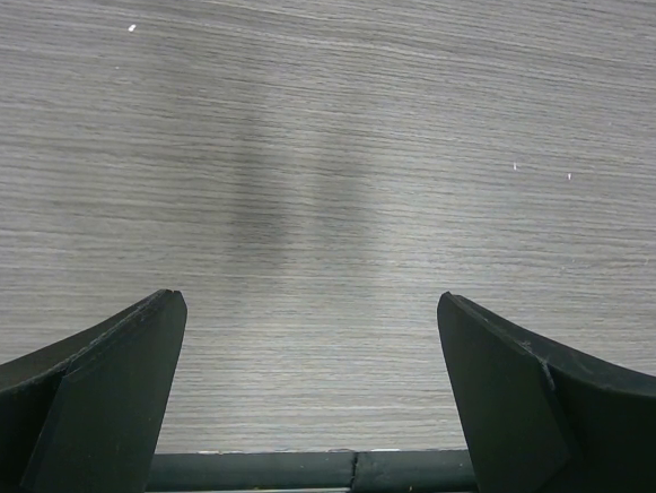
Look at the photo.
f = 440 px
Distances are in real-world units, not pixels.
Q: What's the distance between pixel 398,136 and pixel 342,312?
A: Approximately 3.8 in
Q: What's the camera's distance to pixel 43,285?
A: Approximately 8.3 in
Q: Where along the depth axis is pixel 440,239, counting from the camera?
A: Approximately 9.6 in
